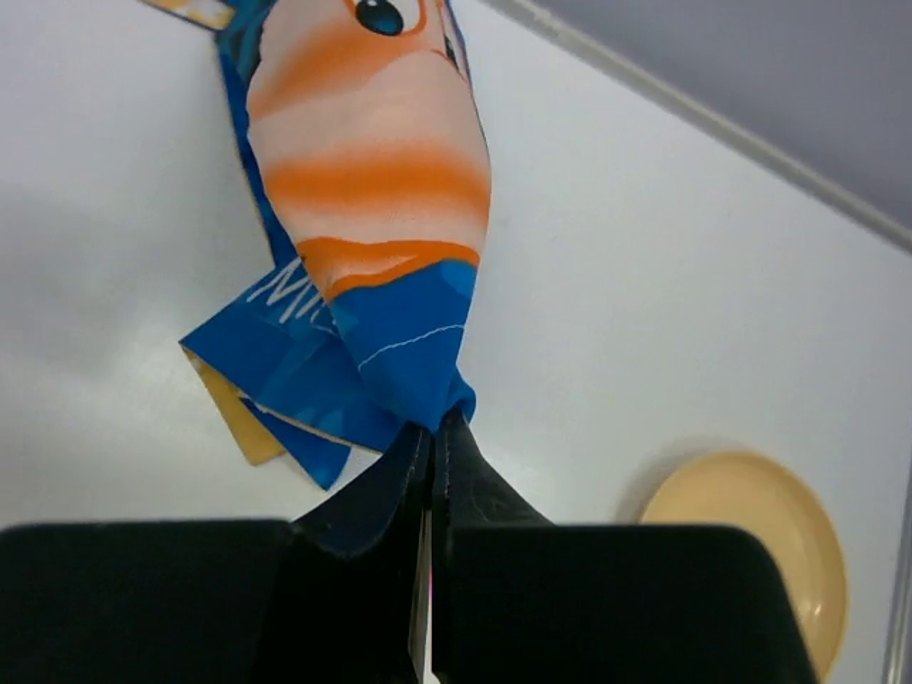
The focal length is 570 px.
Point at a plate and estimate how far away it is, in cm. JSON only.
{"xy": [730, 488], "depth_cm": 45.4}
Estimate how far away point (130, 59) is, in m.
0.393
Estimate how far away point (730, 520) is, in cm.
44.9
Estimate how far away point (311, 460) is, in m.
0.368
